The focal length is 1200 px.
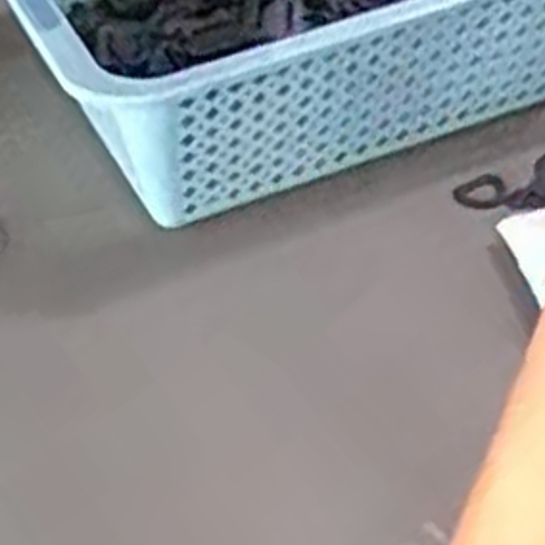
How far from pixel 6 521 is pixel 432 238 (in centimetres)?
27.0

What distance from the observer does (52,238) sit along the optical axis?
0.68m

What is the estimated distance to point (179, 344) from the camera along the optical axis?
23.39 inches

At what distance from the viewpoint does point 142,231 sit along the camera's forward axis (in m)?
0.68

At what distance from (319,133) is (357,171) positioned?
0.05 metres

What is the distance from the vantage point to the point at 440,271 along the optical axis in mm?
633

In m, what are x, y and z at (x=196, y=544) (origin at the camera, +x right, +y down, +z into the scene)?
(-0.033, 0.117, 0.514)

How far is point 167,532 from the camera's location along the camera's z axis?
1.708 feet

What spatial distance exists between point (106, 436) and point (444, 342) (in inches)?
6.88

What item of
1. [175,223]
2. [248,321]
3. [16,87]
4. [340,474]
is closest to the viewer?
[340,474]

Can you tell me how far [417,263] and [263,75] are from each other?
12.6 cm

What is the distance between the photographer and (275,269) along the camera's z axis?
0.63m

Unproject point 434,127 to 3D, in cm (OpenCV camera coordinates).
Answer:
(9.6, -8.6, 71.9)

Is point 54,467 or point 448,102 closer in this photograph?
point 54,467

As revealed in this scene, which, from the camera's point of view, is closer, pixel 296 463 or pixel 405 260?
pixel 296 463

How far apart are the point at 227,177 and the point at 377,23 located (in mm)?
116

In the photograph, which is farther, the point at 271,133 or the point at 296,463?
the point at 271,133

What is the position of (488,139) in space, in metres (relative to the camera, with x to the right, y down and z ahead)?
(0.130, -0.081, 0.739)

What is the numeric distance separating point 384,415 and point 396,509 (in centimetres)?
5.2

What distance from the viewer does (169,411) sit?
56.2 centimetres

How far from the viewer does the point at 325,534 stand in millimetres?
510

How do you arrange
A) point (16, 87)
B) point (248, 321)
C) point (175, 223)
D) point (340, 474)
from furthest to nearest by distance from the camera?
1. point (16, 87)
2. point (175, 223)
3. point (248, 321)
4. point (340, 474)

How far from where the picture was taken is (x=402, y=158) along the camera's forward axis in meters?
0.72
